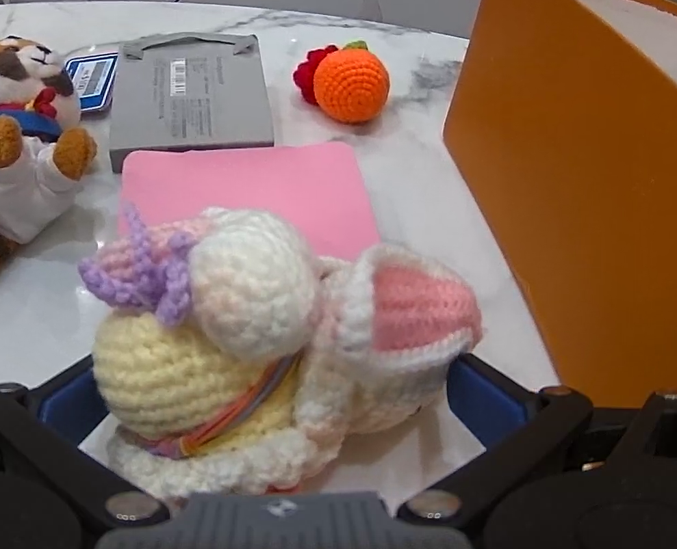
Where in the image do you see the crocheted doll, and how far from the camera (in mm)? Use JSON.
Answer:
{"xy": [267, 323], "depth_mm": 101}

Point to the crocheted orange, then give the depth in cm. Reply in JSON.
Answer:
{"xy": [352, 84], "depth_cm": 25.8}

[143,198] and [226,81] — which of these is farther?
[226,81]

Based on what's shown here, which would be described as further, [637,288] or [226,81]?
[226,81]

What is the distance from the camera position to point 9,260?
0.19 metres

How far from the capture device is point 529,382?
195mm

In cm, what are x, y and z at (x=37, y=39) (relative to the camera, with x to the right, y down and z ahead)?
(-22.6, -17.7, 31.2)

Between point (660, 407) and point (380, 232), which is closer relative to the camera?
point (660, 407)

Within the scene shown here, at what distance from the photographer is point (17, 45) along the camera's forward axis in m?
0.20

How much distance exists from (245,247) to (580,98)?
0.472 feet

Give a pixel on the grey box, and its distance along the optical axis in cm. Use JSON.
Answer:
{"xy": [192, 98], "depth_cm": 24.1}

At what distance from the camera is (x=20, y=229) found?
0.18 metres

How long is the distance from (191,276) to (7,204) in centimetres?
12.3

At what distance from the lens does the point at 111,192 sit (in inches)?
8.76

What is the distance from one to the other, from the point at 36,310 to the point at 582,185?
0.711ft

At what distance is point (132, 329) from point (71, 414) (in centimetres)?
2.4

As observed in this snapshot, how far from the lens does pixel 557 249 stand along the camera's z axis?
19.6cm

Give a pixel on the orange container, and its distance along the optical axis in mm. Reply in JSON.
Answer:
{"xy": [602, 200], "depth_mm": 168}

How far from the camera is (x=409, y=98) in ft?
1.03

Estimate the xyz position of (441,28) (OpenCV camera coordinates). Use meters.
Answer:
(0.309, -0.692, 1.329)

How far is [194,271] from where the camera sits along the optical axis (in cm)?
10.1
